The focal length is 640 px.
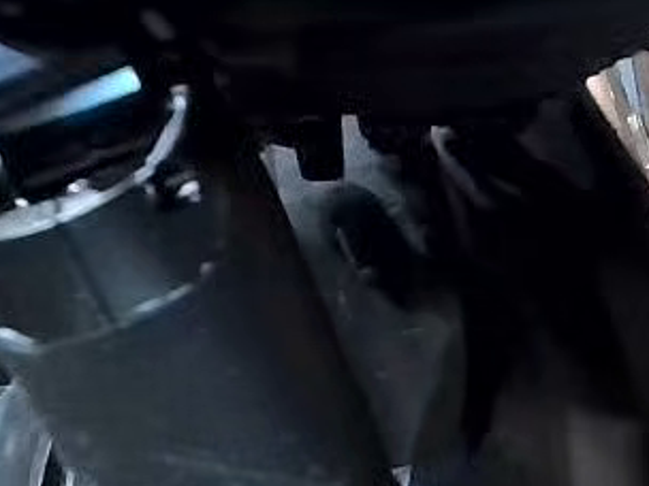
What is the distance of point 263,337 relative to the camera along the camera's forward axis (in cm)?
6.5

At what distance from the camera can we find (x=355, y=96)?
3.25 inches

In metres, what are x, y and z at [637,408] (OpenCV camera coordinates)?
(0.052, 0.028, 0.104)

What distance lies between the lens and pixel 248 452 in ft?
0.221

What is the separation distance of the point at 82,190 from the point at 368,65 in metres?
0.035

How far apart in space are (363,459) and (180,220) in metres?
0.039

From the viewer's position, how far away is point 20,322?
60 mm

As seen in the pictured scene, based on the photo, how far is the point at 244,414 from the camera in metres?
0.065

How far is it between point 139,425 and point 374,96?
0.049 m

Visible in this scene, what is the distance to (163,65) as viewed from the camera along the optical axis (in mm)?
63

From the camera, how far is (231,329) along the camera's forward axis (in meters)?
0.063

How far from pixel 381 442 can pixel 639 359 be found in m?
0.053

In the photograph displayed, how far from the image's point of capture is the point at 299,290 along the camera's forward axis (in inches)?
2.78

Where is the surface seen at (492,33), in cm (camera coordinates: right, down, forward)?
(1.9, -2.3, 7.3)

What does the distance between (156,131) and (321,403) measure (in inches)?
1.34

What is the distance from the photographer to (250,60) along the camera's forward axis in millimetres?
70

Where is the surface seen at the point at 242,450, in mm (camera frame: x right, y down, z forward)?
(-9, 22, 67)

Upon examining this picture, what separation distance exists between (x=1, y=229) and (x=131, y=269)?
0.012m
